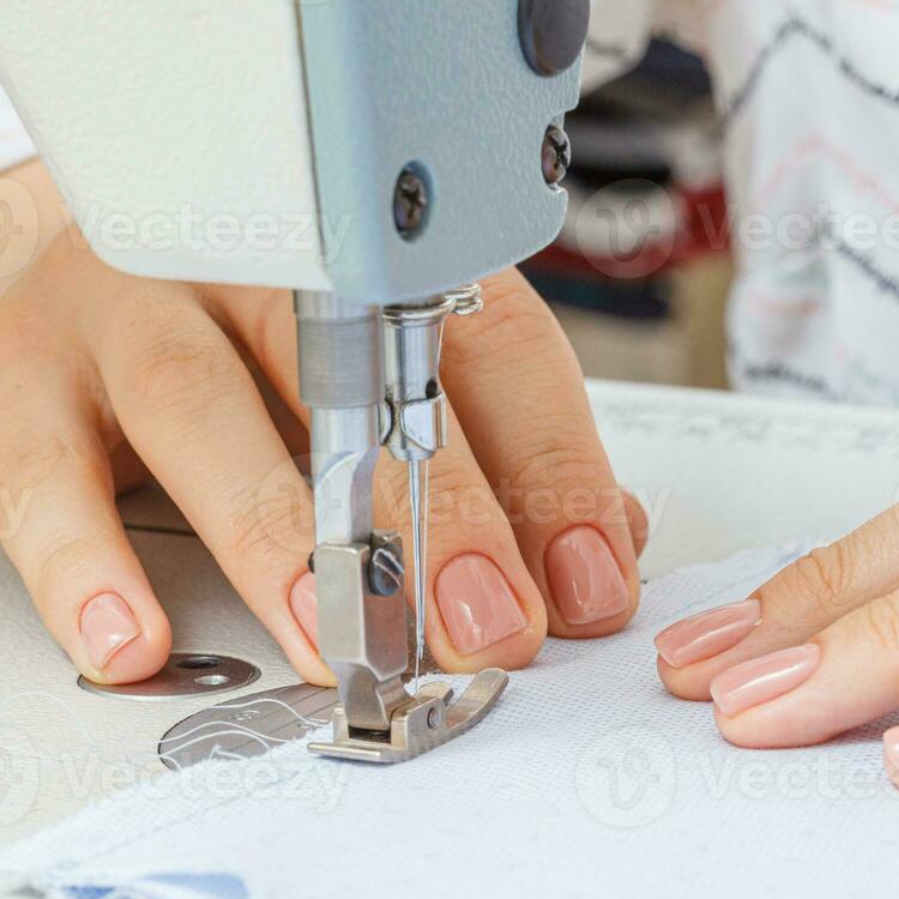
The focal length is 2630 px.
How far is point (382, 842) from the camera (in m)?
0.34
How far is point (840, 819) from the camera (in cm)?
34.4
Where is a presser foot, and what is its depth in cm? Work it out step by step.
Position in the image: (418, 722)
Edges: (312, 752), (508, 681)
Size in the image = sqrt((508 - 312)^2 + (752 - 681)^2) = 208 px
Physical size: about 2.9 cm
Distance from the camera = focal length * physical size / size in the image = 2630 * 2.9 / 208 = 36.7 cm
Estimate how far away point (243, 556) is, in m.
0.41
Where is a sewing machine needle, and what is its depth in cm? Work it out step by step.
Position in the image: (418, 563)
Edges: (418, 459), (420, 677)
Size in the image = sqrt((420 - 418)^2 + (677 - 459)^2) = 218 px
Physical size: about 3.0 cm
Distance from the camera = focal length * physical size / size in the image = 2630 * 3.0 / 218 = 36.2 cm
